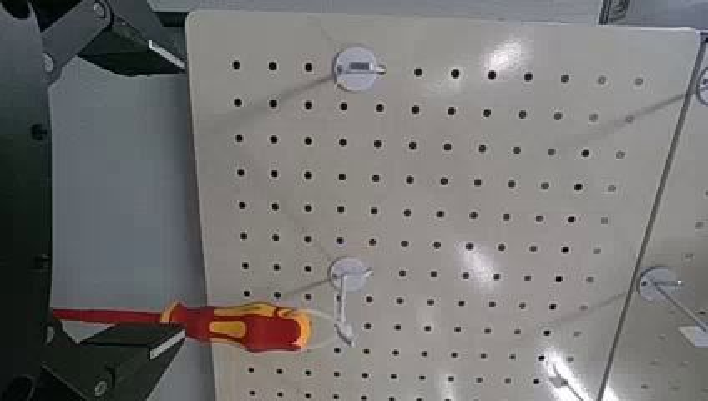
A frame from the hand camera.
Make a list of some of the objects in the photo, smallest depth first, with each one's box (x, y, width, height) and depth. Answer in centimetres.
1. white wall hook: [334, 47, 52, 45]; 28.4 cm
2. white pegboard: [187, 12, 511, 389]; 30.7 cm
3. white wall hook: [638, 266, 70, 82]; 32.9 cm
4. white pegboard: [609, 95, 99, 306]; 35.8 cm

